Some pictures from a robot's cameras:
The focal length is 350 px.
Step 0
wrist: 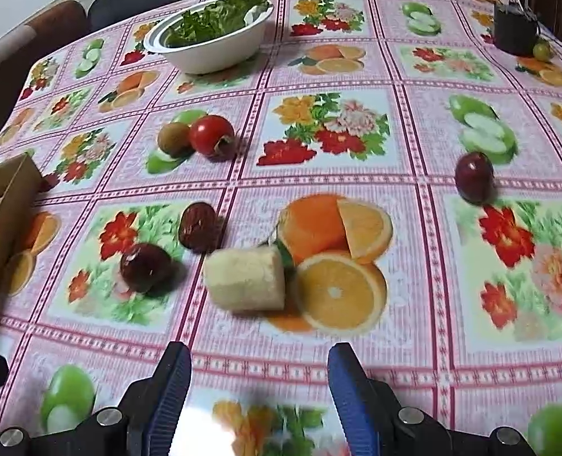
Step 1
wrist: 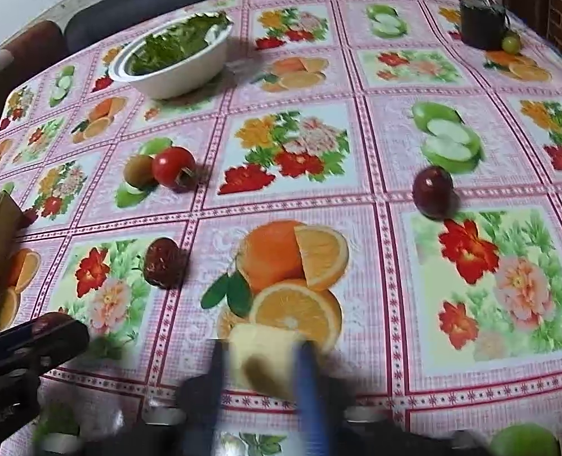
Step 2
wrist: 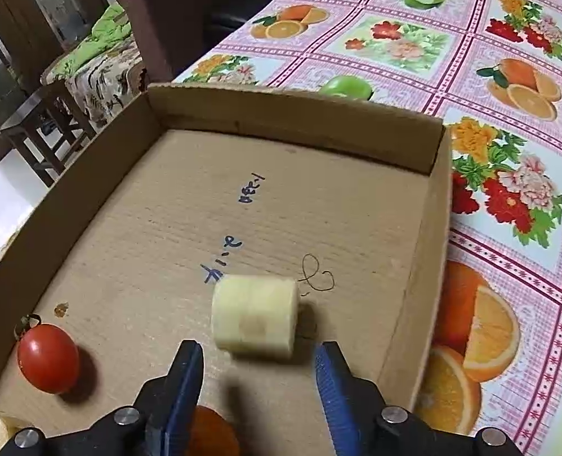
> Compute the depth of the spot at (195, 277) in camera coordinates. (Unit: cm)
16
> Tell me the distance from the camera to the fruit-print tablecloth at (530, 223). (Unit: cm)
16
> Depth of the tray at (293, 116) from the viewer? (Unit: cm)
20
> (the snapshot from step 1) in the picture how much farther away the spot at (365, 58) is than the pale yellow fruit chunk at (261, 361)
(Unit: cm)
22
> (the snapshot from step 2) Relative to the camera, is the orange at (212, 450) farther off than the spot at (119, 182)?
No.
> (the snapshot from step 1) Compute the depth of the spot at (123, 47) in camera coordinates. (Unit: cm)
44
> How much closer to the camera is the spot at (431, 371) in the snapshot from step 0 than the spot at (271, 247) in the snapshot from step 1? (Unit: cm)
7
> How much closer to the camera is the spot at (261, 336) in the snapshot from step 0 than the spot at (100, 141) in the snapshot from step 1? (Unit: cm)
18
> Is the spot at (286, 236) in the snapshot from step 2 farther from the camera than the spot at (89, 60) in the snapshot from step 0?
No.
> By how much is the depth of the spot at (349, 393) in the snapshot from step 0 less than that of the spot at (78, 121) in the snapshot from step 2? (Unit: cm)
150
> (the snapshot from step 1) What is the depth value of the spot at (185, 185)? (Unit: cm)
25
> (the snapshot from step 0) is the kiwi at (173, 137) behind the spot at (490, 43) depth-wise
No.
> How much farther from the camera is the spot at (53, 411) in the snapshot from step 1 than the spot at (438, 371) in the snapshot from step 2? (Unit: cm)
3
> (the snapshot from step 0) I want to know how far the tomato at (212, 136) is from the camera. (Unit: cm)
23
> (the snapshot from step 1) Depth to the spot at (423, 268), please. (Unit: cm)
17
